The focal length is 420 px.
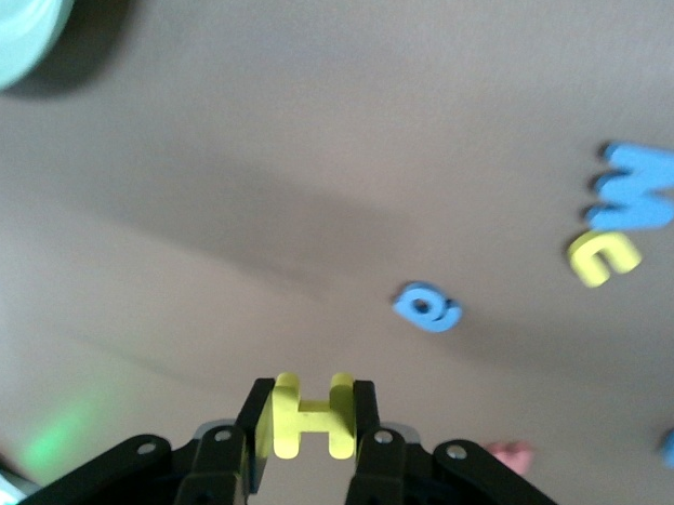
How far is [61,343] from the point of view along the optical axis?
344 millimetres

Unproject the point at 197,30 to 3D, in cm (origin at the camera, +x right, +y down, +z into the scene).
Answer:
(-6.6, -10.5, 19.9)

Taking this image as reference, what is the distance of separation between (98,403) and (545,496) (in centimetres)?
39.4

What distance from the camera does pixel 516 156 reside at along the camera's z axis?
0.626 ft

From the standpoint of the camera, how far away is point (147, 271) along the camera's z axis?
0.281m

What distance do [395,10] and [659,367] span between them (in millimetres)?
228

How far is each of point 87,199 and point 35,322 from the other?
0.148 m

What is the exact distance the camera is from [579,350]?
23.1cm

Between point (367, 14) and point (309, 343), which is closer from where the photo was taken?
point (367, 14)

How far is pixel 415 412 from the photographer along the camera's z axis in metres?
0.284

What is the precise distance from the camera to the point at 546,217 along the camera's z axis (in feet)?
0.659

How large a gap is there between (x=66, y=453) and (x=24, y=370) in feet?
0.396

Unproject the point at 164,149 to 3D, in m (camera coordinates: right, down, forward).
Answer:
(-0.095, -0.057, 0.233)

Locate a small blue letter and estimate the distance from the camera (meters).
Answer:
(426,307), 0.238 meters

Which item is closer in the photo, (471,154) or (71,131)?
(471,154)

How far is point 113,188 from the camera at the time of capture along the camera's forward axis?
254 mm

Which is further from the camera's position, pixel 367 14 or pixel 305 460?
pixel 305 460

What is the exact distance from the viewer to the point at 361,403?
140 millimetres
